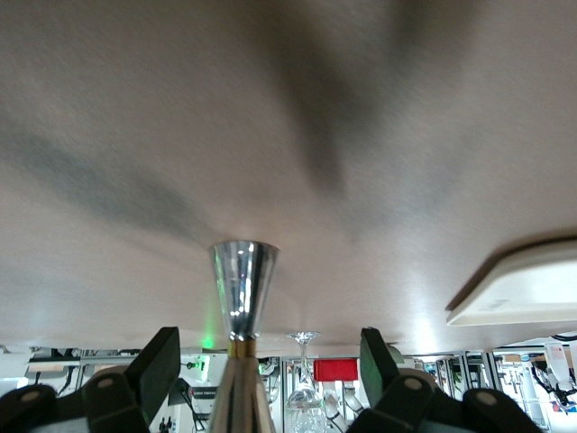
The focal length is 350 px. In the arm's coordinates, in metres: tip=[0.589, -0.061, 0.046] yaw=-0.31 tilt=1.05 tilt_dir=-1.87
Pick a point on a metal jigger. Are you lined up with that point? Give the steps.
Metal jigger: at (243, 262)
Where the gripper would land, going straight down: (268, 256)
Gap right in the picture ≈ -0.012 m
Gap up in the picture ≈ 0.002 m
Picture right, in the arm's axes = (cos(yaw), sin(yaw)) = (cos(-0.31), sin(-0.31)) = (0.952, -0.305)
Picture up, in the arm's axes = (-sin(yaw), cos(yaw)) = (0.305, 0.952)
Move = gap right × picture right + gap up × picture up = -0.012 × (0.952, -0.305) + 0.002 × (0.305, 0.952) = (-0.011, 0.006) m
New position = tip + move = (0.589, -0.061) + (-0.011, 0.006) = (0.578, -0.055) m
Length of the move = √((-0.011)² + 0.006²) = 0.013 m
Lined up (within 0.02 m)? 0.013 < 0.02, so yes
